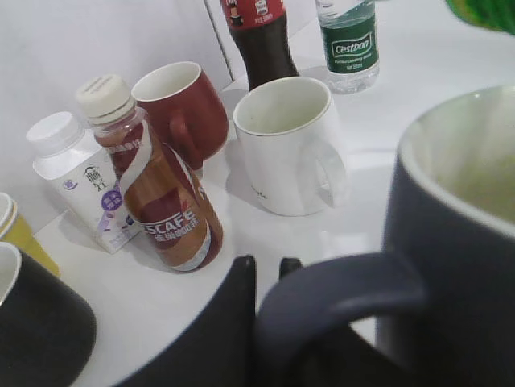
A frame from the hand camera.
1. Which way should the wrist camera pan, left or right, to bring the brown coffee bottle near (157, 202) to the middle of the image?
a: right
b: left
b: left
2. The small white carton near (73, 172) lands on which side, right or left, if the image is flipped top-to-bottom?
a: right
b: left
b: left
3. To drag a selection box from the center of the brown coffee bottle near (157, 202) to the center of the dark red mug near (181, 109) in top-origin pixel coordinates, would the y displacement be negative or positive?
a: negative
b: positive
a: negative
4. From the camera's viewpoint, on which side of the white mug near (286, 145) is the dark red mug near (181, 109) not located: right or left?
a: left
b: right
b: right
